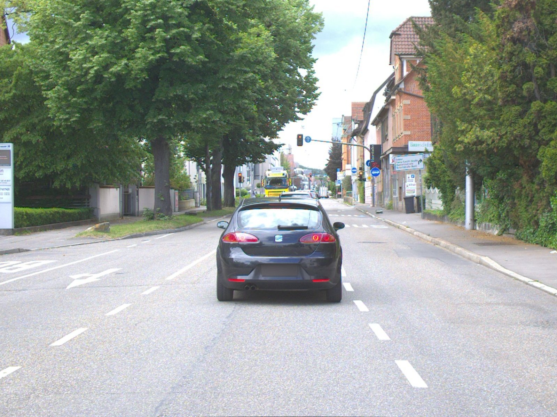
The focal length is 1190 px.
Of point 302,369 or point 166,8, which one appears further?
point 166,8

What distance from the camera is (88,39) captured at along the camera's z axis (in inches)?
1925

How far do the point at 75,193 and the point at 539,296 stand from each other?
41766mm

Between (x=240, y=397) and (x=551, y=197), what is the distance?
2060 centimetres

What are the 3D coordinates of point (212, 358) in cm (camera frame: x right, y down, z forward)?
(-60, 137, 1095)

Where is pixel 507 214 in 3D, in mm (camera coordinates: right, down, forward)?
(6880, 169, 35823)

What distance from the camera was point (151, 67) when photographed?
47.7 metres

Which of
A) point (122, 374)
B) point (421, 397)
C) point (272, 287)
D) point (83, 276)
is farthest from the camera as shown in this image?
point (83, 276)

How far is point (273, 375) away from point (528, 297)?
352 inches

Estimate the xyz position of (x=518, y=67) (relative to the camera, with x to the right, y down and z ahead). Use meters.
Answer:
(5.56, -3.26, 27.59)

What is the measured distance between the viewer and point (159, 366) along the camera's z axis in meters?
10.4

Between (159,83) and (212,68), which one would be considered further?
(159,83)

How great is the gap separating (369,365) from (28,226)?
3390 centimetres

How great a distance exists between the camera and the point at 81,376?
9850 mm

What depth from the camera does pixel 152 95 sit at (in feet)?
175

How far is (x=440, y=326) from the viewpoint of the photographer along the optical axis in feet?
46.4

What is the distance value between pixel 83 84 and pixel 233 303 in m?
35.4

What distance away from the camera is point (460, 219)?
1862 inches

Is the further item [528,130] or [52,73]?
[52,73]

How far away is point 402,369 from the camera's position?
10.3 metres

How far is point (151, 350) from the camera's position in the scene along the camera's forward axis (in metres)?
11.6

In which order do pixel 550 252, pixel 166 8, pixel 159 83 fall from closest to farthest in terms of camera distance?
1. pixel 550 252
2. pixel 166 8
3. pixel 159 83

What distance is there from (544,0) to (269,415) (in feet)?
69.0
